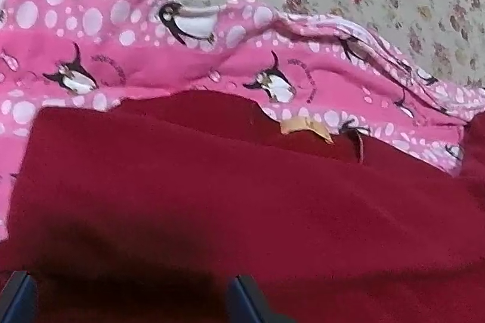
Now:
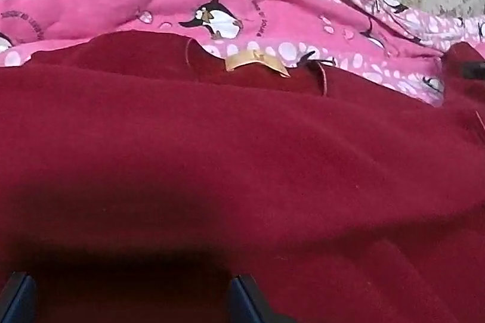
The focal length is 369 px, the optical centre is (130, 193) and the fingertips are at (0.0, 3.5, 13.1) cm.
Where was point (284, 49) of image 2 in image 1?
[329, 116]
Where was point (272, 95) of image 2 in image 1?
[316, 158]
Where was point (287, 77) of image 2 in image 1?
[331, 143]
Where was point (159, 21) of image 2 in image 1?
[226, 81]
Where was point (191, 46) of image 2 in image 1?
[255, 110]
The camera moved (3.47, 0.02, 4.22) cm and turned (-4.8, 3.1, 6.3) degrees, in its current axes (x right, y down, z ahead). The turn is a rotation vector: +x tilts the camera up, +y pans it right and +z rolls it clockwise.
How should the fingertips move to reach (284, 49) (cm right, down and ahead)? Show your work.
Match in image 1: (329, 116)
Lens distortion: too large to triangulate
Estimated depth ≈ 27.1 cm
Right of the camera ≈ 12.8 cm
Down from the camera ≈ -12.0 cm
Offset = (right, down, depth) - fingertips = (12.8, -12.0, 27.1) - (0.0, 3.5, 13.1) = (12.8, -15.5, 14.0) cm
Between the fingers? no
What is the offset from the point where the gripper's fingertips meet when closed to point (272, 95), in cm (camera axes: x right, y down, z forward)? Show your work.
Match in image 1: (316, 158)
Lens distortion: too large to triangulate
Estimated depth ≈ 17.4 cm
Right of the camera ≈ 7.3 cm
Down from the camera ≈ -5.0 cm
Offset = (right, down, depth) - fingertips = (7.3, -5.0, 17.4) - (0.0, 3.5, 13.1) = (7.3, -8.5, 4.3) cm
Between the fingers? no
